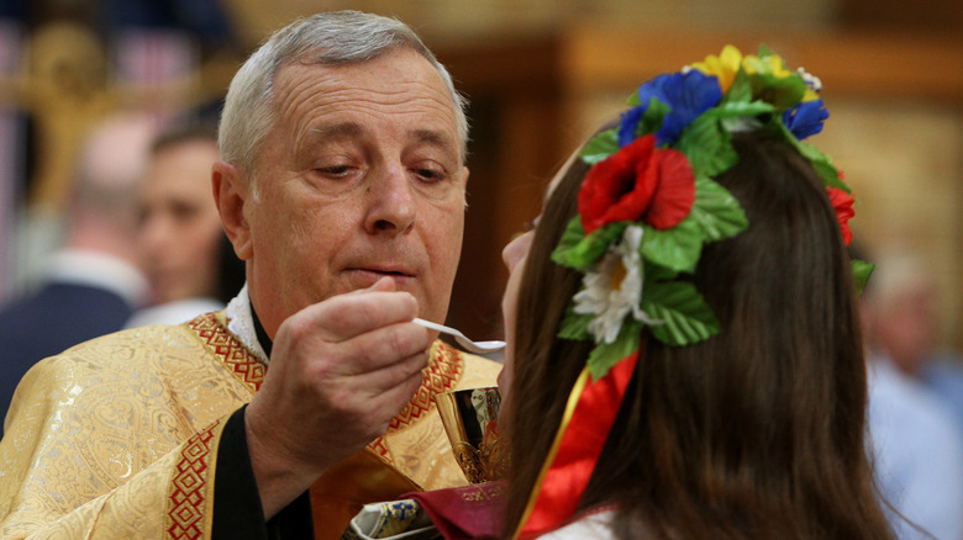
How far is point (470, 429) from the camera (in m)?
4.50
